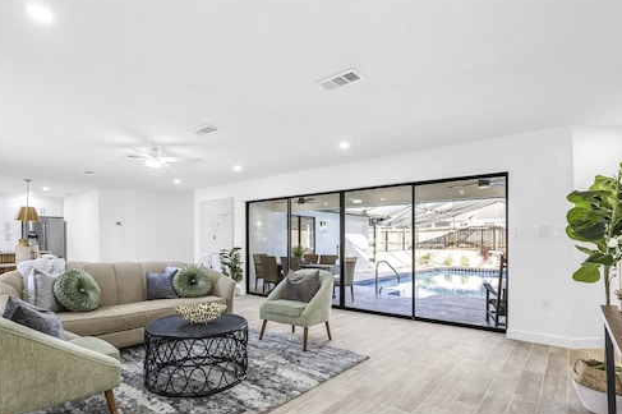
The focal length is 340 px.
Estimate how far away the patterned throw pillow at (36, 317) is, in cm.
214.3
